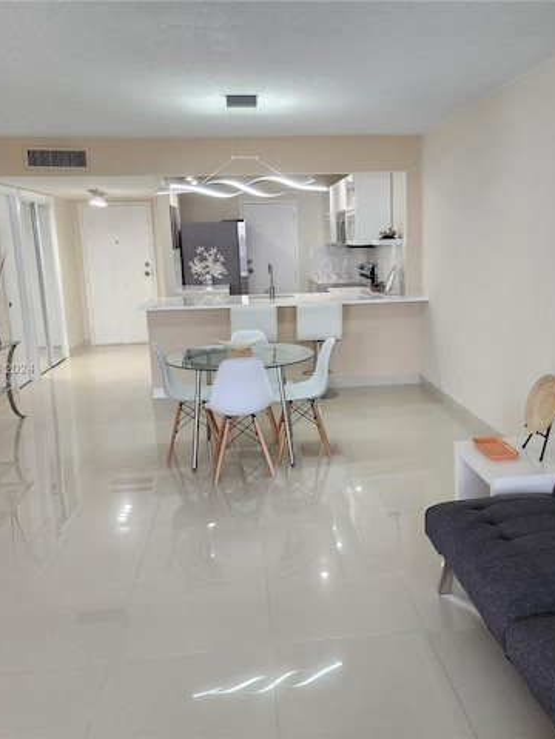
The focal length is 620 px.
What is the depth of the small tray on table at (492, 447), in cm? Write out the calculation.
Edges: (477, 449), (517, 450)
Actual span ≈ 18.9 cm
Span in pixels = √((517 − 477)² + (450 − 449)²) = 40 px
Depth = focal length × actual span ÷ span in pixels = 620 × 18.9 ÷ 40 = 292.9 cm
